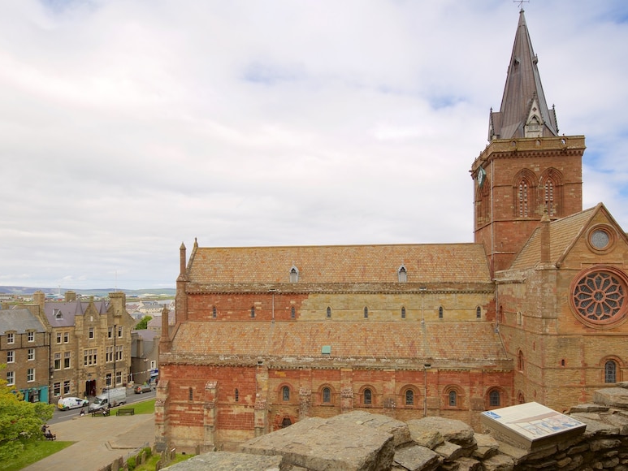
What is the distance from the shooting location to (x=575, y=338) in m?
25.0

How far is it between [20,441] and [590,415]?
107ft

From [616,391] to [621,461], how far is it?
2.23m

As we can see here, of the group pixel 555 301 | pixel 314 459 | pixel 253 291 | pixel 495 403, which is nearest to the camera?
pixel 314 459

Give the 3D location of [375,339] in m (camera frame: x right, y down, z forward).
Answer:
(4.48, 7.48, 32.50)

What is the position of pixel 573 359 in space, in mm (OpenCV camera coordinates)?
(14596, 6954, 24926)

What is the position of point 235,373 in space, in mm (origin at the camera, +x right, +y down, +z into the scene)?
(-5584, 9867, 32371)

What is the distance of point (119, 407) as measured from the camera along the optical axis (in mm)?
53335

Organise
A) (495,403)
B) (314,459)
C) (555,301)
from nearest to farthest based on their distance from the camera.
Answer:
(314,459), (555,301), (495,403)

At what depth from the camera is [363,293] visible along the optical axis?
3437cm

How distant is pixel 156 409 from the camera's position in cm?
3292

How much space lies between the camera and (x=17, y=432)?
92.7 feet

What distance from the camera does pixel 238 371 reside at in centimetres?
3236

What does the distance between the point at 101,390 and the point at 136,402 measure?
7114 mm

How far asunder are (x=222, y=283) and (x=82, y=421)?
2450 centimetres

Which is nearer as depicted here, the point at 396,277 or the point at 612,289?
the point at 612,289

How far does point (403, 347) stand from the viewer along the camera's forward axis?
31619 millimetres

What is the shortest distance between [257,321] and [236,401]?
238 inches

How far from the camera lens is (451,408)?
29827 millimetres

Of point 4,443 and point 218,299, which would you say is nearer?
point 4,443

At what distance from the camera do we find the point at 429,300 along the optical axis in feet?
110

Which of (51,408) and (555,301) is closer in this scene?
(555,301)

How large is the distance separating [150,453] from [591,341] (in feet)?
96.8
